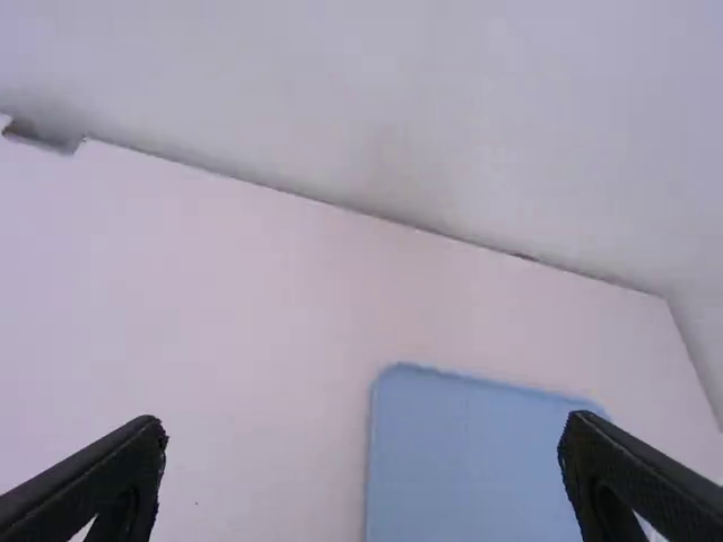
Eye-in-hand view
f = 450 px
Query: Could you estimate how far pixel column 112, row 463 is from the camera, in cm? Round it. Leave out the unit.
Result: 8
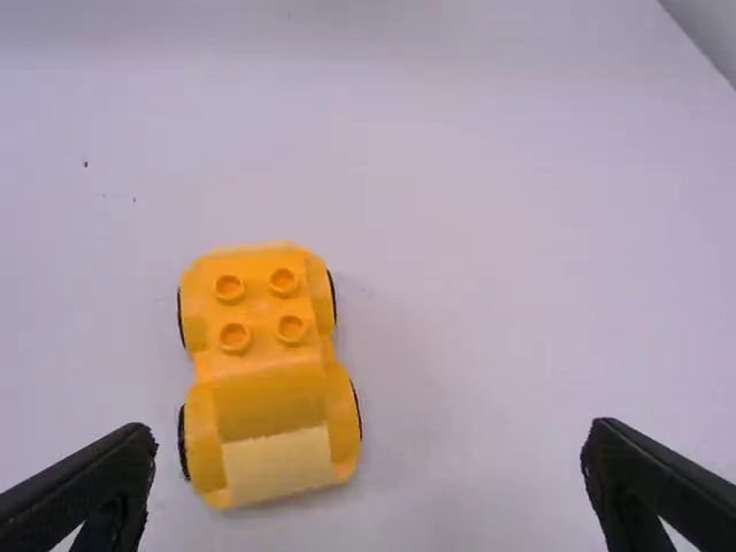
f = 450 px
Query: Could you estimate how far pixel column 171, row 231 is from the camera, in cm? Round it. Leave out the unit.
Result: 22
